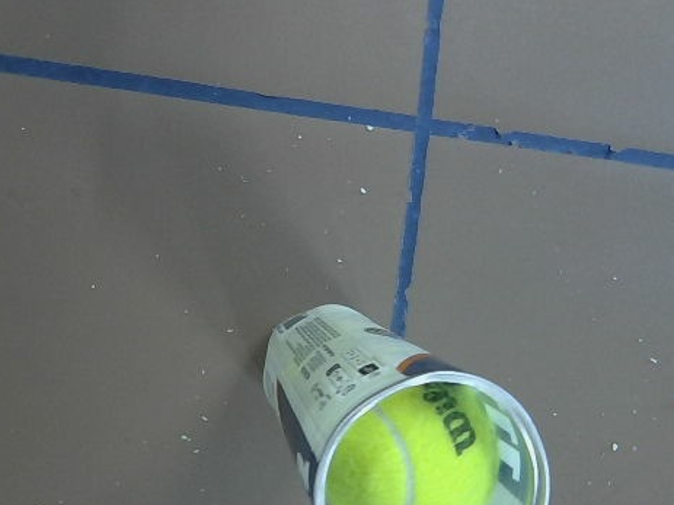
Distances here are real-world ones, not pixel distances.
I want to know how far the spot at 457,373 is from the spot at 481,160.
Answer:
238 millimetres
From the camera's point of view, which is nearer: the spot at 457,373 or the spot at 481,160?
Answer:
The spot at 457,373
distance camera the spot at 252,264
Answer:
406 millimetres
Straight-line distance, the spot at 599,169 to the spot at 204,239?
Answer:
256 millimetres
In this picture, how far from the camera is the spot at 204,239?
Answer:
399 millimetres
